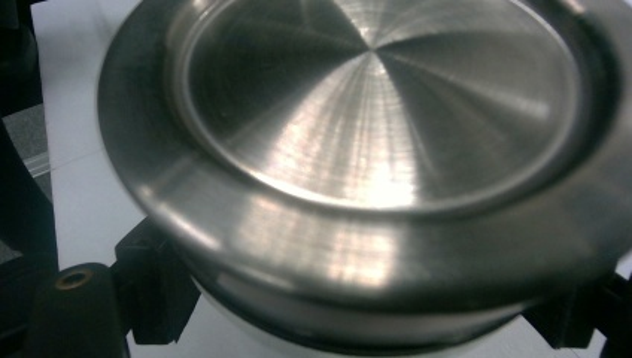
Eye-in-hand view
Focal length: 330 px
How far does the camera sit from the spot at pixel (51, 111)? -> 9.8 inches
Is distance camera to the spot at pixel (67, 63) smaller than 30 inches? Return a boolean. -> true
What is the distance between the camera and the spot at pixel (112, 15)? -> 12.7 inches
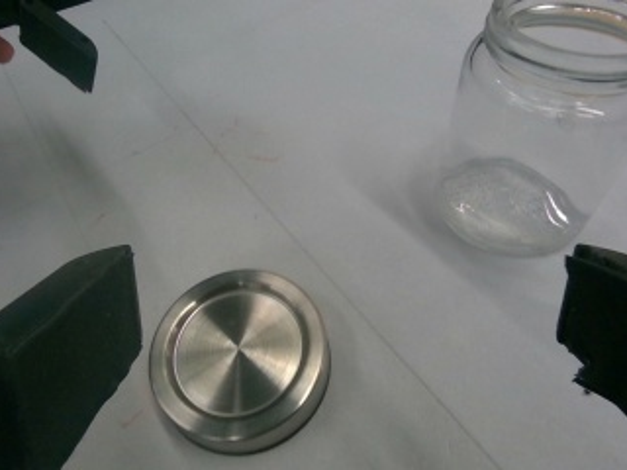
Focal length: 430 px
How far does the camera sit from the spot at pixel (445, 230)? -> 8.7 inches
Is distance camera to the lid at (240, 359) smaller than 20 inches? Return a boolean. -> true
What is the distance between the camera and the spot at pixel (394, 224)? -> 8.8 inches
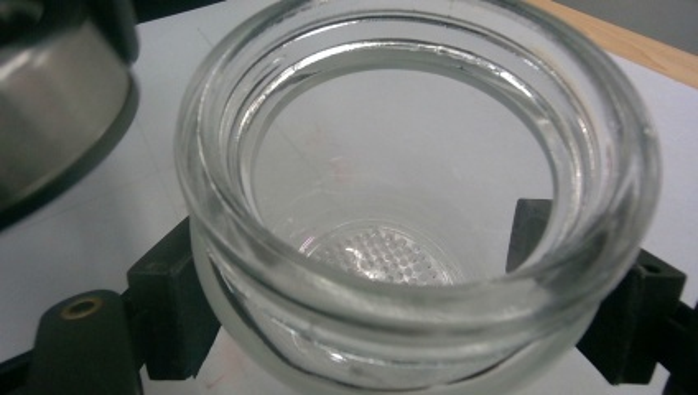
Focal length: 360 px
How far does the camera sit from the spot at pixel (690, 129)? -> 10.3 inches
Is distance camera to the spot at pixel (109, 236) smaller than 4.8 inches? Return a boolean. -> false
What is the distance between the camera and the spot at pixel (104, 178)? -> 10.0 inches
